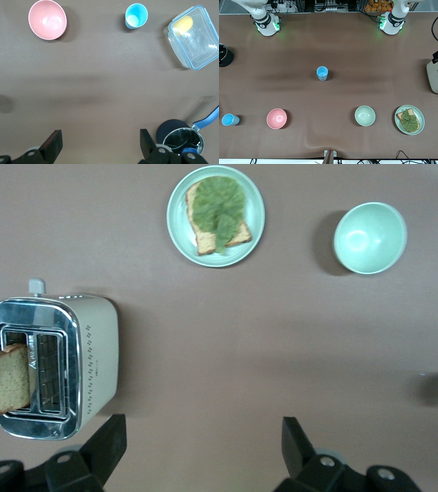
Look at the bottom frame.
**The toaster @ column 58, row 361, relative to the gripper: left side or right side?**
Left.

